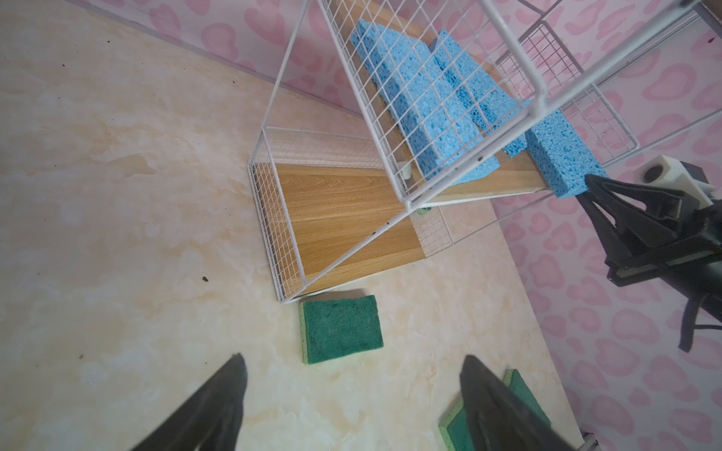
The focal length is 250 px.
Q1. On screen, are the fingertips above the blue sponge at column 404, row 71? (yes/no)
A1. No.

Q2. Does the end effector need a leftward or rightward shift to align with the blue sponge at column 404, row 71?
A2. My answer: right.

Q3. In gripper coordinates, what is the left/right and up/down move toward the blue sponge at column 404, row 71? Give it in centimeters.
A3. In the gripper's frame, pointing the fingers straight at the blue sponge at column 404, row 71 calls for a shift of 3.2 centimeters right and 9.7 centimeters up.

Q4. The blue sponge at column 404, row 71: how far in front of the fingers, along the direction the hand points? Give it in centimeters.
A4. It's 12.2 centimeters.

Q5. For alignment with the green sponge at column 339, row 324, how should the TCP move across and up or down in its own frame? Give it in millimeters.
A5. Move the gripper 19 millimeters left and 175 millimeters down.

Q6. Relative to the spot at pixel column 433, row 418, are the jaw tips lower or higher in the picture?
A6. The jaw tips are higher in the picture.

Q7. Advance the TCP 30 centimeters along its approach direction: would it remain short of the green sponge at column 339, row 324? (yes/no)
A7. No.

